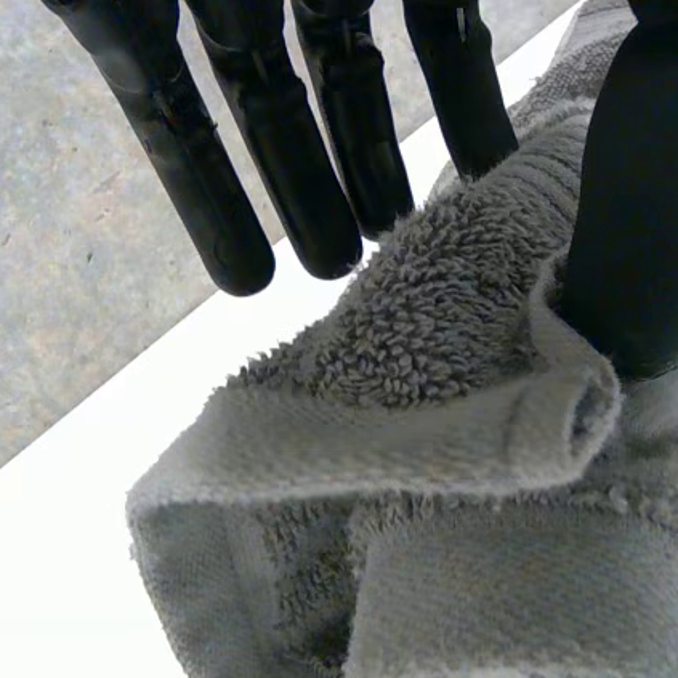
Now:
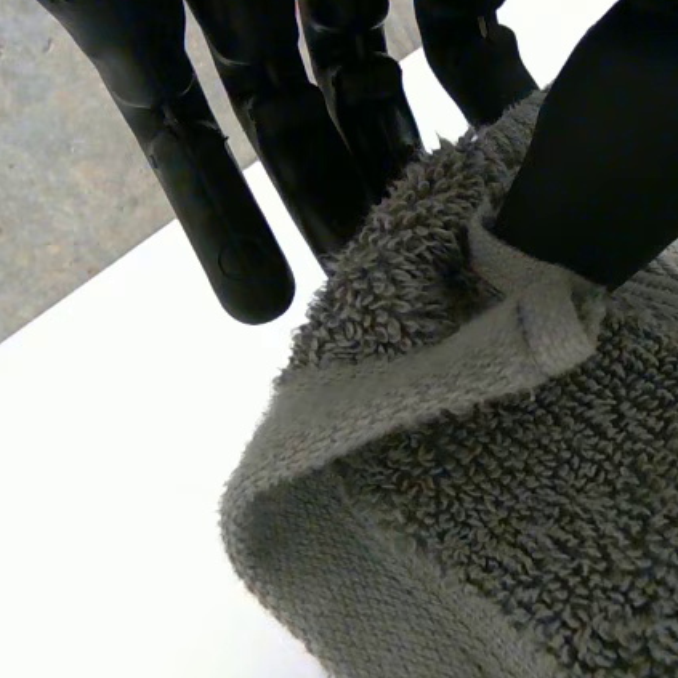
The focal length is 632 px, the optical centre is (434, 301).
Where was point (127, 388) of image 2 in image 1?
[74, 524]
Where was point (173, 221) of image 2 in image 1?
[120, 373]
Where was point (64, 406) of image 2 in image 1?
[20, 547]
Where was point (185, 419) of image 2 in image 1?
[121, 544]
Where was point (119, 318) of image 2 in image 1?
[70, 463]
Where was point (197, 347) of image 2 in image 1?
[134, 481]
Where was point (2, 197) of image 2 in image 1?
out of view
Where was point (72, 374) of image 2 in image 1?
[28, 518]
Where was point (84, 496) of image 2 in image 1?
[33, 622]
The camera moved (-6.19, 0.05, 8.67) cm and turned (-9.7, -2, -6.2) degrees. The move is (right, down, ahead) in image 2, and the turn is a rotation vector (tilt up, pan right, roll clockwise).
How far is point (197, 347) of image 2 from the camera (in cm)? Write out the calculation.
Match in image 1: (134, 481)
Lens distortion: small
Corrected for the turn = (134, 481) rotated by (9.7, 2, 6.2) degrees = (157, 338)
Disparity in x = 157 - 197 = -40 px
Pixels from centre = 157 - 434 = -277 px
Depth = (focal length · move right - pixels from centre · move ahead) / disparity = (632 · (-6.19) - (-277) · 8.67) / (-40) = (-3912.08 - (-2401.59)) / (-40) = -1510.49 / (-40) = 37.8 cm
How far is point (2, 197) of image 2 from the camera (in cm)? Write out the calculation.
Match in image 1: out of view, so can't triangulate
Estimated depth ≈ 47.0 cm
